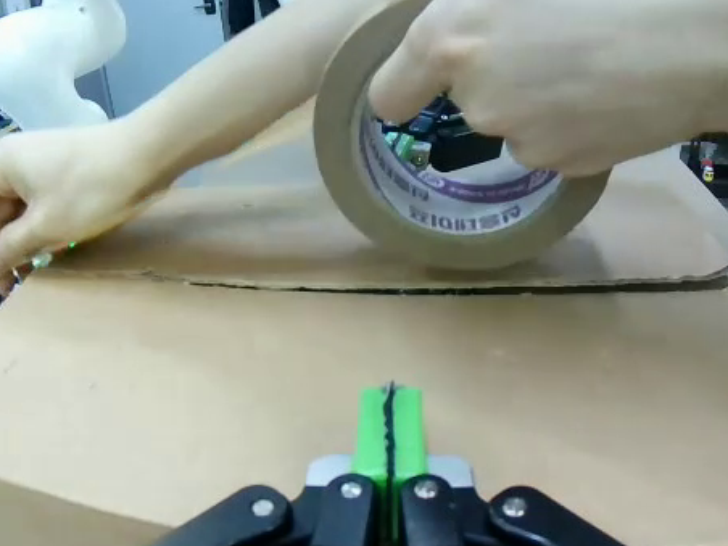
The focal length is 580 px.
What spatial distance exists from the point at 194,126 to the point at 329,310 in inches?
4.79

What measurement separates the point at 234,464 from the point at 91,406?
64mm

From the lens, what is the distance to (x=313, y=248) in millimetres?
280

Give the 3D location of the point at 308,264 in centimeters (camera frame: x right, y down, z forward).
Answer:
(-2.6, -0.4, 26.6)

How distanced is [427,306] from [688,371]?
103mm

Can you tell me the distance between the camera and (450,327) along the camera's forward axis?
0.216m

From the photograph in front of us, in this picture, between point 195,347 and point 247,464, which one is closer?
point 247,464

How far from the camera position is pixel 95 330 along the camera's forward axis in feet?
0.750

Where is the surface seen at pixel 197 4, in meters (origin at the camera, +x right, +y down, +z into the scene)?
(-1.107, -1.785, 3.429)

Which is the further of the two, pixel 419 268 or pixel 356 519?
pixel 419 268

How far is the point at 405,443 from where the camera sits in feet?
0.452

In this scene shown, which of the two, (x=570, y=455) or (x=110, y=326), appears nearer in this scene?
(x=570, y=455)

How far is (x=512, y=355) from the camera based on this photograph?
0.199m

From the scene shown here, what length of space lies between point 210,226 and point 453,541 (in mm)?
251

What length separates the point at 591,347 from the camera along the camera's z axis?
0.196m

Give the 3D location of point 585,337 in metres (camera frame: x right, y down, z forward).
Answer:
(0.082, 0.024, 0.201)

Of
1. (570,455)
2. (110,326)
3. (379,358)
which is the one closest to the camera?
(570,455)

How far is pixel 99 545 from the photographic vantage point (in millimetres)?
164

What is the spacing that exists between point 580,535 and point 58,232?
0.279 metres

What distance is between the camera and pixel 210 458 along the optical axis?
16.5 centimetres

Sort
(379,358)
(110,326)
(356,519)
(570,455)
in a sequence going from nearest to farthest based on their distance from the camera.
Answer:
(356,519) < (570,455) < (379,358) < (110,326)

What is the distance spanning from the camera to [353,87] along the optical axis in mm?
207

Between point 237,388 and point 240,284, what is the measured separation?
0.232 feet
